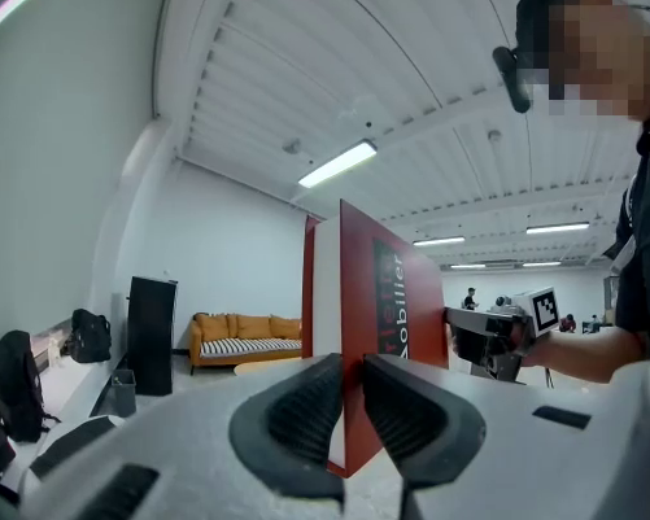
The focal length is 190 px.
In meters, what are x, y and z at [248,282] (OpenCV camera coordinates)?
(-1.202, 0.343, 3.010)

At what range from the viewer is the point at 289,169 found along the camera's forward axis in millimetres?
2839

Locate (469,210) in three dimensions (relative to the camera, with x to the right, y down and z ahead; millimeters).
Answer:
(2390, -844, 2722)

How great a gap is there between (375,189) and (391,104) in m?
1.583

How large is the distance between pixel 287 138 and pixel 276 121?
0.915ft

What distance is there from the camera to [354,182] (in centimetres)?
290.8

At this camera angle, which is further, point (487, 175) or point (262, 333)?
point (262, 333)

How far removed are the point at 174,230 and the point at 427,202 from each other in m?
3.965

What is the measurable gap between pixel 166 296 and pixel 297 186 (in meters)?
2.534

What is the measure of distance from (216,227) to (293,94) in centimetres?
210.6

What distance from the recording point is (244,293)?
9.682 ft

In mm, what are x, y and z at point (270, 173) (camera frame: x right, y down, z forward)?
(-892, -1390, 2992)

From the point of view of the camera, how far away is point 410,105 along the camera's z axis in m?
1.437

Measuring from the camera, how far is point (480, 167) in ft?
6.267

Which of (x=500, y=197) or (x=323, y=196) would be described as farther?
(x=323, y=196)

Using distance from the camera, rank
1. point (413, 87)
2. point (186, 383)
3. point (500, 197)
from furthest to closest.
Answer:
point (500, 197) > point (186, 383) > point (413, 87)

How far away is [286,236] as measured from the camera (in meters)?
3.506

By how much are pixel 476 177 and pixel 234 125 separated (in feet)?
10.452

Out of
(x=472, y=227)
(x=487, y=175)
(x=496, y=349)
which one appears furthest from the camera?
(x=472, y=227)

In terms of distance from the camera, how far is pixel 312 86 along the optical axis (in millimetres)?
1444

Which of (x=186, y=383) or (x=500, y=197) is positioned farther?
(x=500, y=197)

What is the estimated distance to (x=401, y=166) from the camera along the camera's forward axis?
234.0 centimetres

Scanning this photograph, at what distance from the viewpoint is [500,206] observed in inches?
90.94
